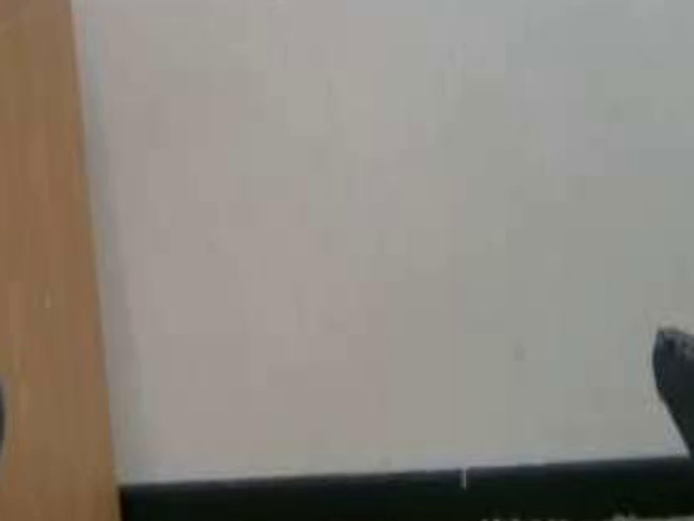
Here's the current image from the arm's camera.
What's the depth of the point at 33,73 in this frame?
52.1 cm
What's the depth of the point at 380,209 in this frame?
77.3 cm
What's the depth of the point at 10,290 in this frame?
45.5 cm
What's the depth of the point at 390,37 in this frame?
72.8 cm
